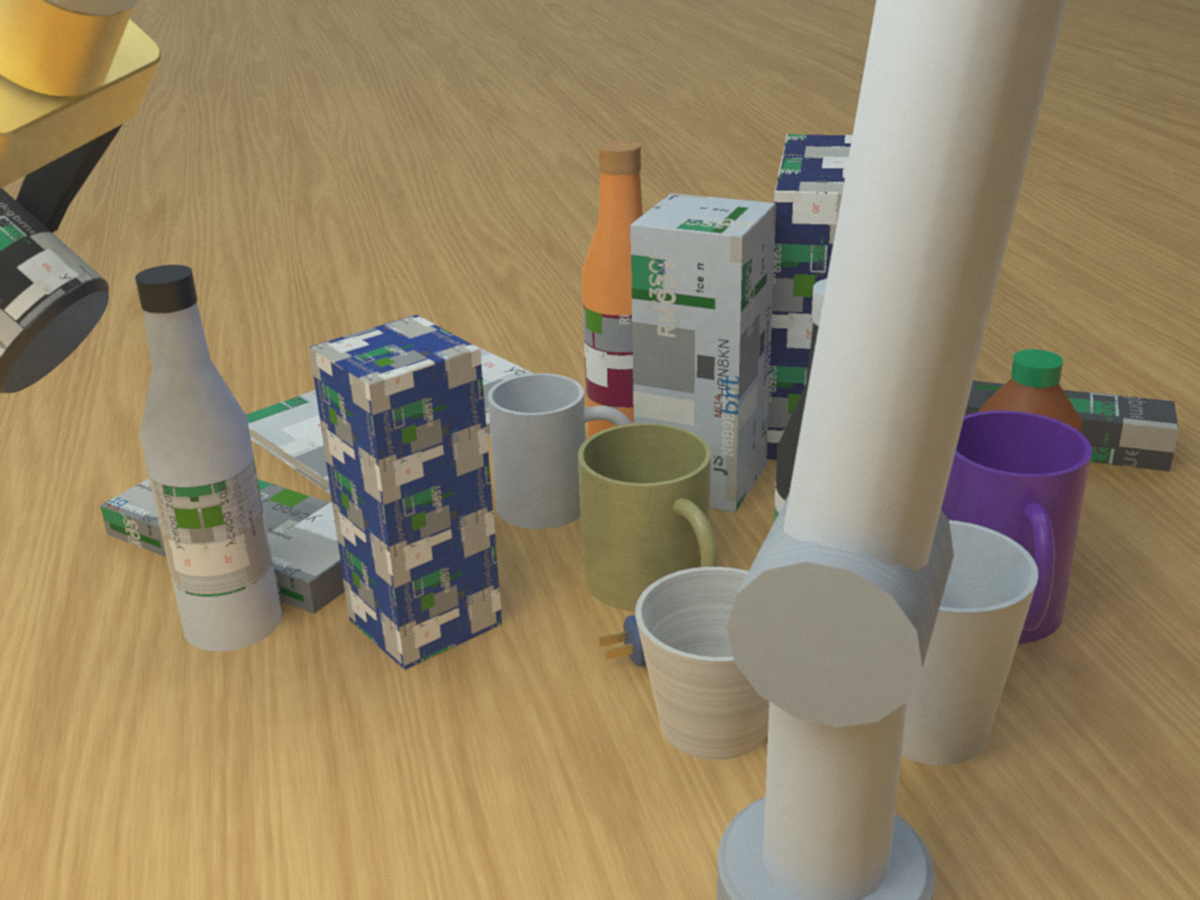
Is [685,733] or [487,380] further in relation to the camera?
[487,380]

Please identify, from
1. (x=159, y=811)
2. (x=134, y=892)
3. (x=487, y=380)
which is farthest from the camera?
(x=487, y=380)

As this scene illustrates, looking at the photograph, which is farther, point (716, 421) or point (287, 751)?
point (716, 421)

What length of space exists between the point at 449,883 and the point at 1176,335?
0.860 meters

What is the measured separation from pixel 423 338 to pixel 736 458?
0.860 ft

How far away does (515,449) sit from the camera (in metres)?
0.870

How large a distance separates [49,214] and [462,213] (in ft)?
3.066

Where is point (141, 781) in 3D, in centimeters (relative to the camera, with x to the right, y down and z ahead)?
(-24.3, 17.6, 68.2)

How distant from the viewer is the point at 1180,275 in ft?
4.226

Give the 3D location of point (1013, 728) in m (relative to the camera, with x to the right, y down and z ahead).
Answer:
(0.225, 0.151, 0.699)

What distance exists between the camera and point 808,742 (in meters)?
0.514

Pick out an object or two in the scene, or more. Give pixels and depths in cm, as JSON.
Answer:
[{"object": "cup", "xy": [696, 686], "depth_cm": 65.2}, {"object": "mug", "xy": [540, 447], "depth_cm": 86.6}]

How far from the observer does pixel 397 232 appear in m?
1.480

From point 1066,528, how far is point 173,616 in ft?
1.791

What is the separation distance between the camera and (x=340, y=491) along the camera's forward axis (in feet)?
2.456

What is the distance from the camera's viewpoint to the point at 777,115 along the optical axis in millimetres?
1911

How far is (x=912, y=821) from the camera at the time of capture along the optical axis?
0.640 metres

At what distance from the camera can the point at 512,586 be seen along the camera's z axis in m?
0.834
